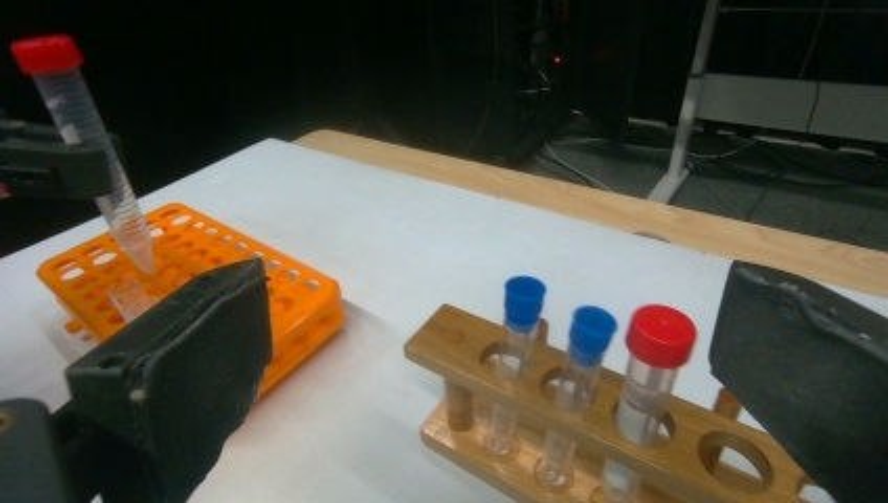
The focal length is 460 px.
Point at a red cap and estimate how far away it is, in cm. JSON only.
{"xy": [660, 336], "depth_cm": 14.6}
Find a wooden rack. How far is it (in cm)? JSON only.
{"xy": [455, 344], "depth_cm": 21.3}
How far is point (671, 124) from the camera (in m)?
2.052
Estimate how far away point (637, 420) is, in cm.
16.5
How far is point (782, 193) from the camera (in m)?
1.567
